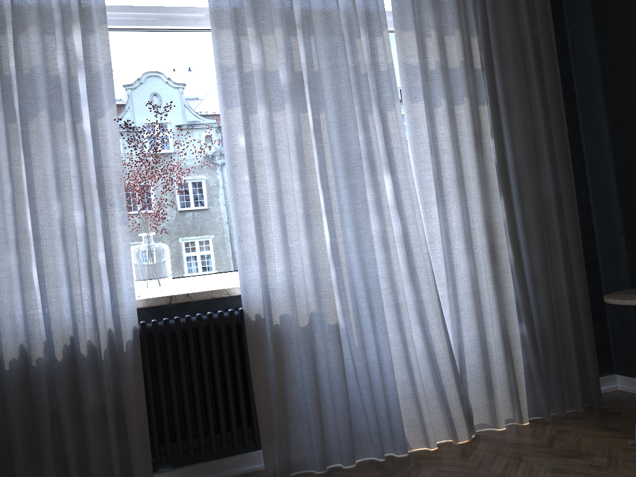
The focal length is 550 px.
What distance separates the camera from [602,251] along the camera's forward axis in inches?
122

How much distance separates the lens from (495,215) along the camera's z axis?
2.71 metres

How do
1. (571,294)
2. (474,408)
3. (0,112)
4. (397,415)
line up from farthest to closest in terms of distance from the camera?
(571,294) > (474,408) > (397,415) > (0,112)

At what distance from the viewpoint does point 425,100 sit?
267 centimetres

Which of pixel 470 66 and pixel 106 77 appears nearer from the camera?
pixel 106 77

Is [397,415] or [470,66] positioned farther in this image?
[470,66]

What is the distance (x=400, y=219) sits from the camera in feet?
8.35

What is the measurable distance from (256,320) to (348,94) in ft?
3.63

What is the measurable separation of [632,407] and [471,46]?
6.46ft

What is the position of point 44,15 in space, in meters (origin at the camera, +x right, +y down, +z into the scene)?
(-1.09, -0.92, 2.20)

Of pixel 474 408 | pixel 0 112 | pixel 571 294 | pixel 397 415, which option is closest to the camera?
pixel 0 112

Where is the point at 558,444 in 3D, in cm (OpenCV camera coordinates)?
(104, 85, 237)

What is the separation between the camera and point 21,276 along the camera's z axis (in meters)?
2.12

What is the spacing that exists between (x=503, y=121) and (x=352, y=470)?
1822mm

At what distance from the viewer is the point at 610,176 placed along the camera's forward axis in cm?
300

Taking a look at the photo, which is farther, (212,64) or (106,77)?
(212,64)

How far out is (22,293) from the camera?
2.13m

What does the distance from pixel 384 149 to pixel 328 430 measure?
131 cm

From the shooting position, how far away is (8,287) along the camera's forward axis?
6.93ft

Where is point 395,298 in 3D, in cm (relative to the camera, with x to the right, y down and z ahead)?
(35, 23, 251)

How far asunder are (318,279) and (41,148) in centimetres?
125

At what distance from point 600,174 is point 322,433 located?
2.08 m

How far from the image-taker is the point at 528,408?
2.75 metres
